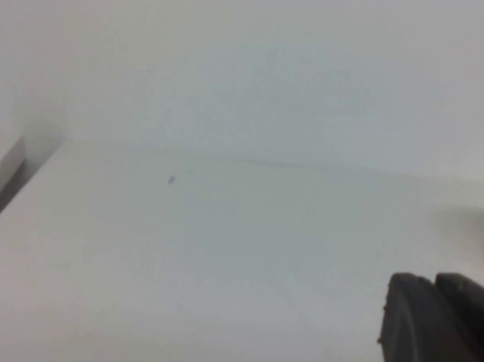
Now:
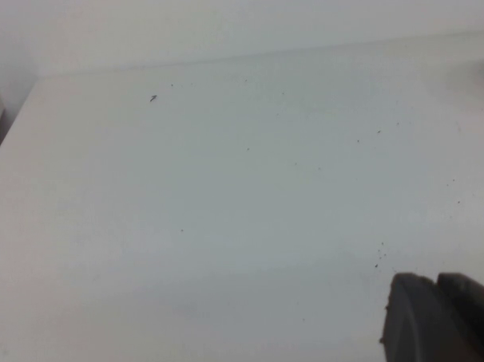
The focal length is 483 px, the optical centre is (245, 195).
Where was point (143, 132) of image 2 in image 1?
[156, 210]
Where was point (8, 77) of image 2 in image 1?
[38, 132]
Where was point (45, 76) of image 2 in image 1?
[74, 139]
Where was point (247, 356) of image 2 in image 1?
out of view
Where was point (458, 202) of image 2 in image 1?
hidden
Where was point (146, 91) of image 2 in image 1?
[166, 172]
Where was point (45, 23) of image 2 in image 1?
[89, 93]
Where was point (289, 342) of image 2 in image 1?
out of view
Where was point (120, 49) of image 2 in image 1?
[150, 129]
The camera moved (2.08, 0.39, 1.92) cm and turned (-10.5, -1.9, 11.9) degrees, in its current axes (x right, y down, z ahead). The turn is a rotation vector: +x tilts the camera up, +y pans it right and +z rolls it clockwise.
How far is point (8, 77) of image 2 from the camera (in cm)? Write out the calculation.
Match in image 1: (38, 132)
Lens distortion: small
Without the rotation = (38, 132) rotated by (10.5, 1.9, -11.9) degrees = (32, 85)
Parallax in x = 32 - 8 = 24 px
Pixels from centre = 32 - 245 = -213 px
Depth = (focal length * move right - pixels from centre * move ahead) / parallax = (483 * 2.08 - (-213) * 1.92) / 24 = (1004.64 - (-408.96)) / 24 = 1413.6 / 24 = 58.9 cm
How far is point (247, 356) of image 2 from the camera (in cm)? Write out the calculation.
Match in image 1: out of view, so can't triangulate
Depth: about 27.5 cm
